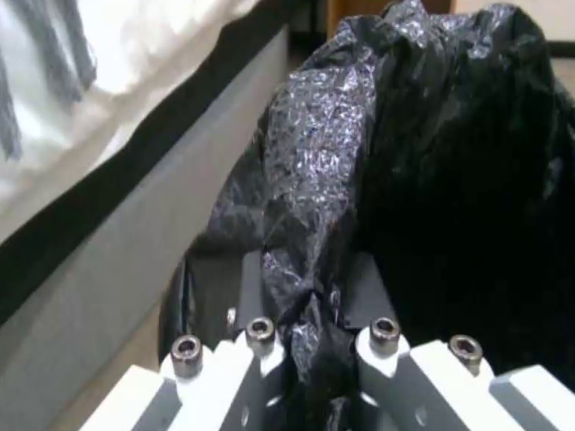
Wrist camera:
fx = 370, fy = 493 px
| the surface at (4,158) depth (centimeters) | 28.4 |
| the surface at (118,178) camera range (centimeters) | 49.3 |
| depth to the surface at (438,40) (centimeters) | 15.4 |
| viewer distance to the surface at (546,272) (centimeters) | 19.4 |
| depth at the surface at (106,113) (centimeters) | 39.3 |
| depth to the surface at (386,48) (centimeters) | 14.3 |
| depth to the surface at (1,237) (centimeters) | 32.3 |
